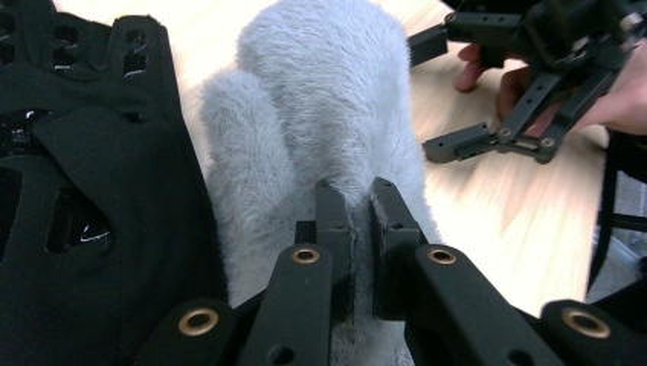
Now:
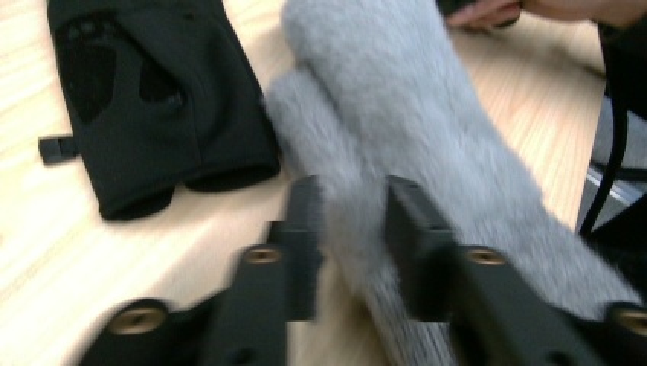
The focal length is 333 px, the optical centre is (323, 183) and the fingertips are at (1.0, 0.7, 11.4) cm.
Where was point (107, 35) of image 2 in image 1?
[15, 149]
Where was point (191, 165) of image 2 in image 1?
[104, 360]
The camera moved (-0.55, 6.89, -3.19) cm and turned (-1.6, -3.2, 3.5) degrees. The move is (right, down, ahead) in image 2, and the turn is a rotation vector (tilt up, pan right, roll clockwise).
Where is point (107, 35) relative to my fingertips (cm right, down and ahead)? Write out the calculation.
Match in image 1: (15, 149)
Lens distortion: small
Without the rotation = (15, 149) rotated by (1.6, 3.2, -3.5) degrees = (45, 159)
Shift in y = 159 - 35 = 124 px
Pixels from centre = 159 - 183 = -24 px
Depth = (focal length * move down - pixels from centre * move ahead) / shift = (333 * 6.89 - (-24) * (-3.19)) / 124 = (2294.37 - 76.56) / 124 = 2217.81 / 124 = 17.9 cm
Right of the camera ≈ -11.8 cm
Down from the camera ≈ -8.0 cm
Offset = (right, down, depth) - fingertips = (-11.8, -8.0, 17.9) - (1.0, 0.7, 11.4) = (-12.8, -8.7, 6.5) cm
If I closed now, would that point be between the fingertips? no
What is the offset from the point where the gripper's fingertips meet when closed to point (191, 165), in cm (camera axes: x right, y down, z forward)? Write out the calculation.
Match in image 1: (104, 360)
Lens distortion: small
Without the rotation = (104, 360) rotated by (1.6, 3.2, -3.5) degrees = (143, 354)
Shift in y = 354 - 165 = 189 px
Pixels from centre = 354 - 183 = 171 px
Depth = (focal length * move down - pixels from centre * move ahead) / shift = (333 * 6.89 - 171 * (-3.19)) / 189 = (2294.37 - (-545.49)) / 189 = 2839.86 / 189 = 15.0 cm
Right of the camera = (x - centre x) * depth / focal length = (191 - 323) * 15.0 / 333 = -5.9 cm
Down from the camera = (y - centre y) * depth / focal length = (165 - 183) * 15.0 / 333 = -0.8 cm
Offset = (right, down, depth) - fingertips = (-5.9, -0.8, 15.0) - (1.0, 0.7, 11.4) = (-6.9, -1.5, 3.6) cm
If I closed now, would that point be between the fingertips? no
